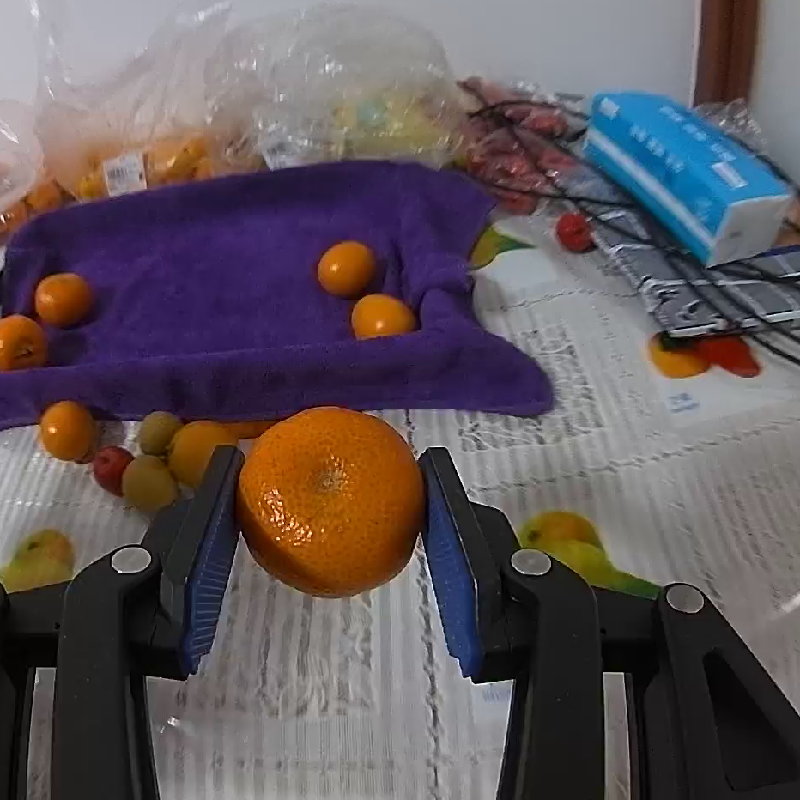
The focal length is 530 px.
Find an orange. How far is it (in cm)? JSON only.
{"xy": [328, 495], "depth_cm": 9.8}
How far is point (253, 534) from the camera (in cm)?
9.9
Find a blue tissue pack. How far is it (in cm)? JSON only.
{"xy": [700, 182], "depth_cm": 26.9}
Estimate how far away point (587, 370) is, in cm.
26.1
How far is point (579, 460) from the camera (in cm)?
22.4
